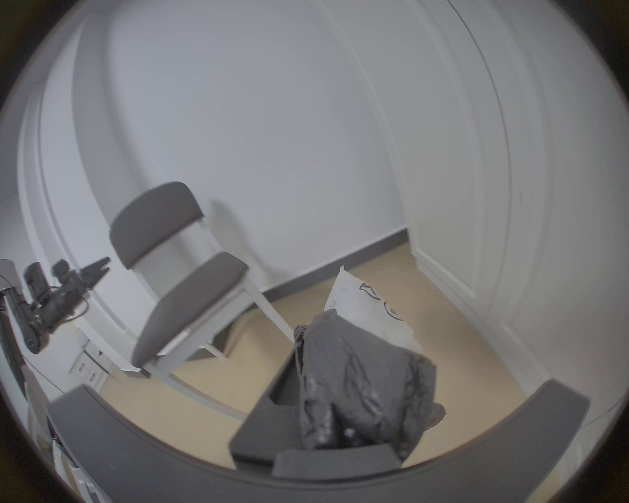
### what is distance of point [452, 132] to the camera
I'd say 217 mm.

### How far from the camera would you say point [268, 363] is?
Estimated at 620 mm.

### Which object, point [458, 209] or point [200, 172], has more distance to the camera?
Point [200, 172] is further.

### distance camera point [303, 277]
About 904 mm.

